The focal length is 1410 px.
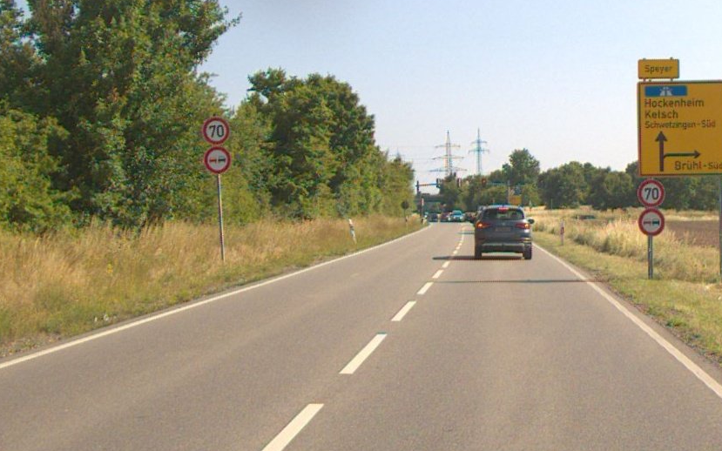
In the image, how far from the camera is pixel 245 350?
15172mm

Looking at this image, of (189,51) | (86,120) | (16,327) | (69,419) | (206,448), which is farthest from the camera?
(189,51)

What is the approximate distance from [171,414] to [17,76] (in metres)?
25.8

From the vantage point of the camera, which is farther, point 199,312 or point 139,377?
point 199,312

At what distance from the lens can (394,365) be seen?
1361cm

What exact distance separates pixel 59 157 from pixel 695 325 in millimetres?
19561

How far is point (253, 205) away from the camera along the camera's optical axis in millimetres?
53074

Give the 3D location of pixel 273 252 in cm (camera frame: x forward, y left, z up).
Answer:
(4044, 242, -72)

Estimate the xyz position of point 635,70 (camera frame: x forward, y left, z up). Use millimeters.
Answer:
(32991, -6516, 3532)

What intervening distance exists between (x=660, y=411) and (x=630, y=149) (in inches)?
800

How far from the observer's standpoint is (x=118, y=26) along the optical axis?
33276mm

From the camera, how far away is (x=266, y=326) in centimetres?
1807

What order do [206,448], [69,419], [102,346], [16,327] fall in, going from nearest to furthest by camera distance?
[206,448] → [69,419] → [102,346] → [16,327]

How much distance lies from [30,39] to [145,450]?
1155 inches

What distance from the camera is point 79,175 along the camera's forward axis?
34.5 metres

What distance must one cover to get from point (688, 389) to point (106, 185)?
928 inches

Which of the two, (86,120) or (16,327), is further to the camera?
(86,120)

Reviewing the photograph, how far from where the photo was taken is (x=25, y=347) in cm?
1599

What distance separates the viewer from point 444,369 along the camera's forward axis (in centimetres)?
1326

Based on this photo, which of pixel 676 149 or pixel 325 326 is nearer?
pixel 325 326

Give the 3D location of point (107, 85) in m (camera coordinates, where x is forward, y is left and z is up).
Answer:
(32.75, 5.68, 3.02)

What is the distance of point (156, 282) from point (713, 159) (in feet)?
40.2

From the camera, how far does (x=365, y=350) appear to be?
15.0 m
